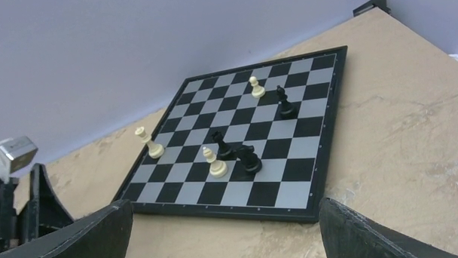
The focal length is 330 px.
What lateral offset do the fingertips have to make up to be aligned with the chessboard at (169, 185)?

Left by 0.08 m.

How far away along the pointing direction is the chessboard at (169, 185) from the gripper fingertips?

Approximately 0.22 m.

